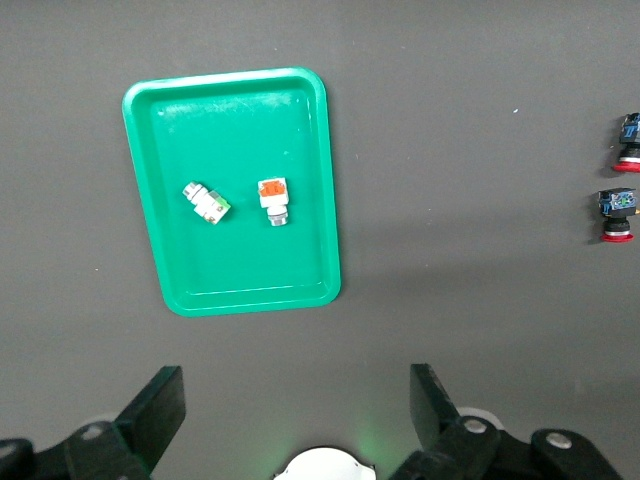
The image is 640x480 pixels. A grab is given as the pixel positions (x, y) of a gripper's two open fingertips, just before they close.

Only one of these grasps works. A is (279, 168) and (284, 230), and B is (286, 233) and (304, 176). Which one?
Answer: A

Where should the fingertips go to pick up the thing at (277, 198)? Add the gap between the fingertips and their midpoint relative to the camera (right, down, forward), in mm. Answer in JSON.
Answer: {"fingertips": [[256, 202], [296, 198]], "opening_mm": 57, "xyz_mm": [-67, -63, 554]}

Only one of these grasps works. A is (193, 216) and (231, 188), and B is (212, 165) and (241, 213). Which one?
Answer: A

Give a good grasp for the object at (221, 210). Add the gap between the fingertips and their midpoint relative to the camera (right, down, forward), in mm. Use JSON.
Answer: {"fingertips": [[193, 220], [226, 180]], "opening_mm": 76, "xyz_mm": [-161, -62, 550]}

